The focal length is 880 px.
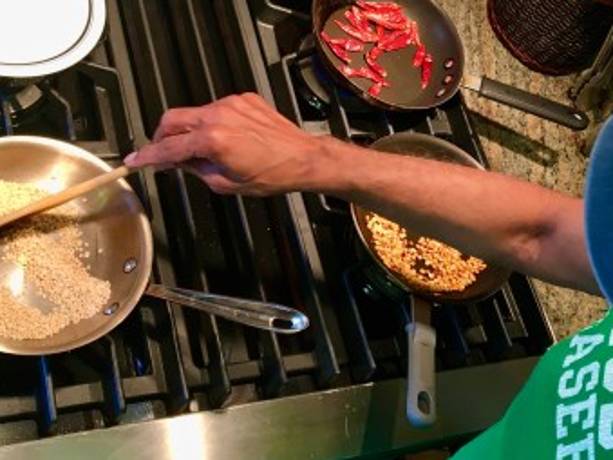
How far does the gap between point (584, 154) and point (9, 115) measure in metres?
0.94

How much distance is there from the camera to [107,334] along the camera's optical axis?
1042 millimetres

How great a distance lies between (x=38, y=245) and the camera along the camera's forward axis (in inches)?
43.0

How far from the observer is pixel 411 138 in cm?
127

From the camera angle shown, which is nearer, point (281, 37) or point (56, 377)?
point (56, 377)

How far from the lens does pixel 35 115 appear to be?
1179 millimetres

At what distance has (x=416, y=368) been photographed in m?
1.10

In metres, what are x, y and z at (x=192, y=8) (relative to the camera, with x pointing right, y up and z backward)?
(-0.16, 0.32, -1.29)

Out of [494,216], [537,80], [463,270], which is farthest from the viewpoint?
[537,80]

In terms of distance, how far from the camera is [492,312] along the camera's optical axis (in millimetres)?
1281

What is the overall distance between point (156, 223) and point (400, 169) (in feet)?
1.09

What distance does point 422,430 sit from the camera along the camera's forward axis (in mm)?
1181

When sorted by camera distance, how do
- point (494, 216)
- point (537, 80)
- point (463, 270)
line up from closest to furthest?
point (494, 216)
point (463, 270)
point (537, 80)

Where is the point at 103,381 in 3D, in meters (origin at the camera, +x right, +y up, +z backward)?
(-0.23, -0.17, -1.05)

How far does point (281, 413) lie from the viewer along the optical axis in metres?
1.11

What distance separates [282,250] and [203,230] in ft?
0.36

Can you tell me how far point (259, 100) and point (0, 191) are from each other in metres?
0.32

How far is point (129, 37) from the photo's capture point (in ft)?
4.11

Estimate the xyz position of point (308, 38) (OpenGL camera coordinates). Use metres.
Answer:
(0.00, 0.28, -1.28)

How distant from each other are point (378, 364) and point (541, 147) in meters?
0.54

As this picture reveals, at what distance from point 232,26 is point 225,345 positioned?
468mm

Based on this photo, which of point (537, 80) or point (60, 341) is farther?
point (537, 80)

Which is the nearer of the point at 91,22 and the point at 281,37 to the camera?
the point at 91,22
